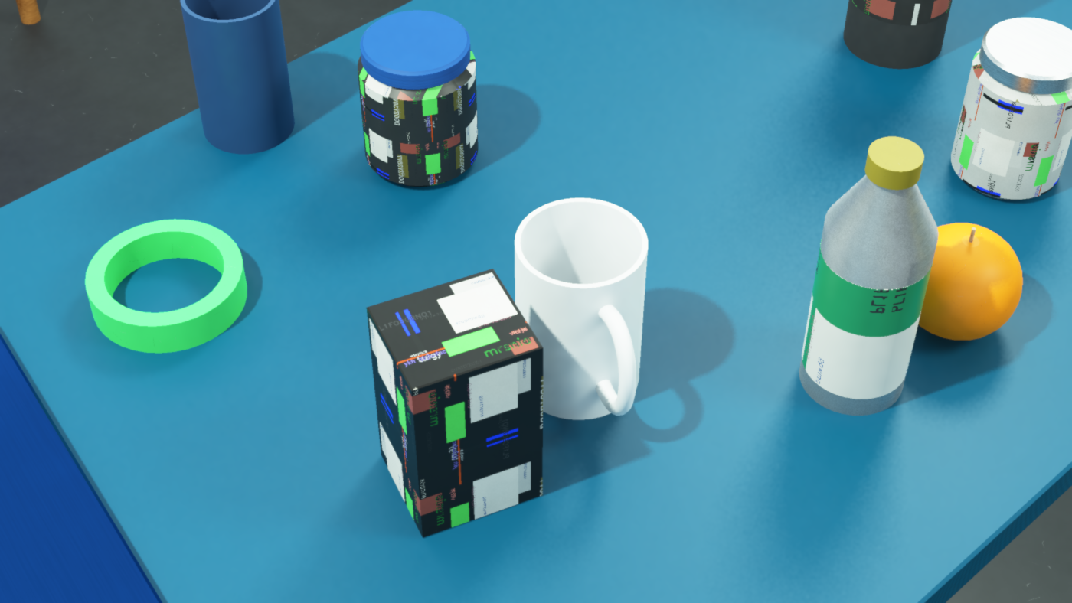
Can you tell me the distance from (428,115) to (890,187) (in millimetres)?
341

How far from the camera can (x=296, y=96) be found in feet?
3.982

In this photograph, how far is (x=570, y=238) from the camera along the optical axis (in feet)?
3.219

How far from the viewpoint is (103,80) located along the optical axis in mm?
2299

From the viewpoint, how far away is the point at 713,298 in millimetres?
1062

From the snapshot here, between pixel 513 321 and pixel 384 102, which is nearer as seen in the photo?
pixel 513 321

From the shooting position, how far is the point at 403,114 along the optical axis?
108.9cm

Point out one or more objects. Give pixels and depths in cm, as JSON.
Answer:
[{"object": "jar", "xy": [418, 98], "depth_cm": 108.0}]

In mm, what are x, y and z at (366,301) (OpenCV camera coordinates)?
(-110, 0, 1059)

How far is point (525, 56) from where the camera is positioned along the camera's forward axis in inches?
49.22

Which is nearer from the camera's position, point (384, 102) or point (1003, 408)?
point (1003, 408)

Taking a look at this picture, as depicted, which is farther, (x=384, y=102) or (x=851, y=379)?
(x=384, y=102)

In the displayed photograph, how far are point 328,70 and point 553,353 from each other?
15.35 inches

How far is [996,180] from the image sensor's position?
1.116 m

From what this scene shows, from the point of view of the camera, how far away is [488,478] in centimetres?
91.2

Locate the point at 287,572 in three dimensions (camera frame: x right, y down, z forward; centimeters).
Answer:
(-13.8, 15.1, 90.6)

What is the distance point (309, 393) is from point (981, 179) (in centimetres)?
48.2

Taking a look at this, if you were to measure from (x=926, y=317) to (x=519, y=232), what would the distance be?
0.264 meters
